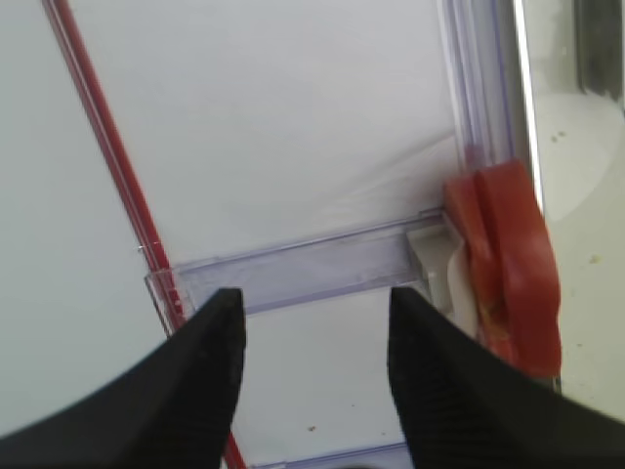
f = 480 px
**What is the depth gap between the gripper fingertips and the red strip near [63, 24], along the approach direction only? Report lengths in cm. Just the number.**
12.2

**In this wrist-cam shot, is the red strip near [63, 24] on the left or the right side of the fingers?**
left

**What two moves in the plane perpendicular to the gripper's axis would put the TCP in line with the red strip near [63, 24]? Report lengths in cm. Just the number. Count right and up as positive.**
-10.7, 6.9

